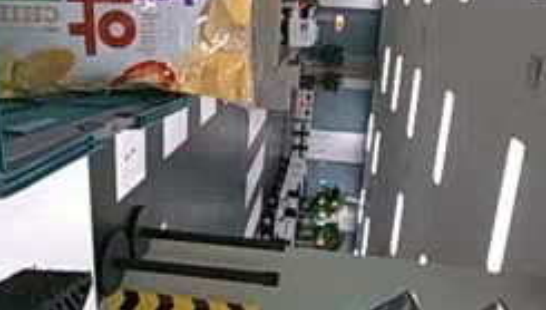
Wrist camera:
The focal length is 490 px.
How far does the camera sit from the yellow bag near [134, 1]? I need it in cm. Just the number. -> 35.9
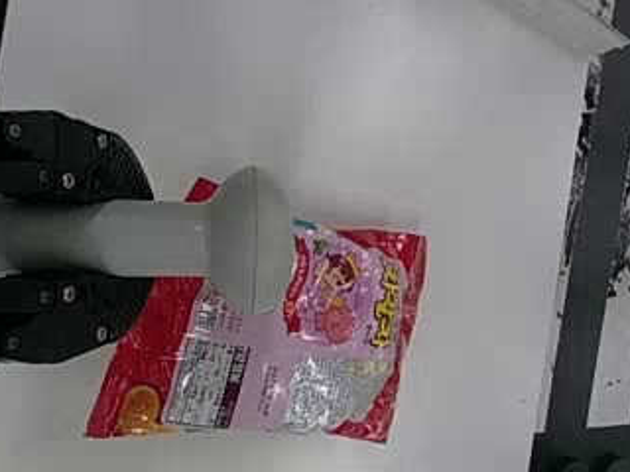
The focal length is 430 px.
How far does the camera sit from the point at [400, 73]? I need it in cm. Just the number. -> 40.4
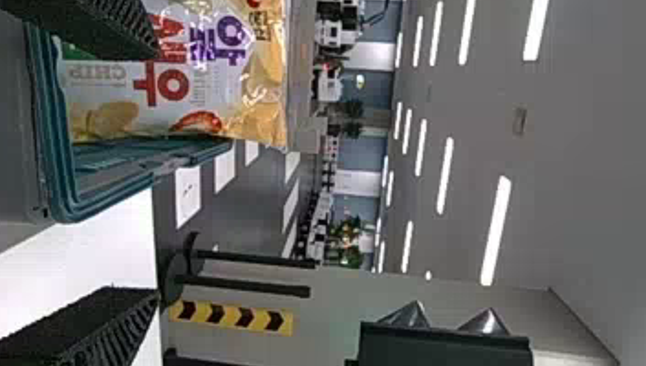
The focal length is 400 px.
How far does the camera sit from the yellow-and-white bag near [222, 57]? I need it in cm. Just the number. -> 36.7
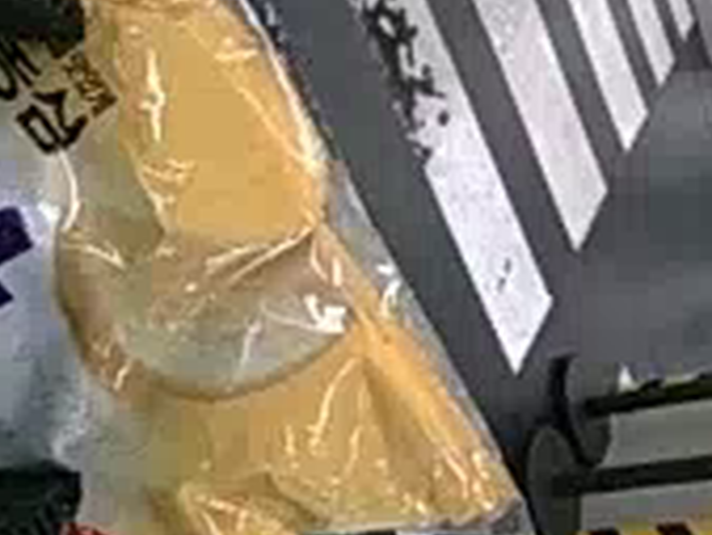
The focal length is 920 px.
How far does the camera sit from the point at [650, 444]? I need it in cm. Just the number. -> 272.9
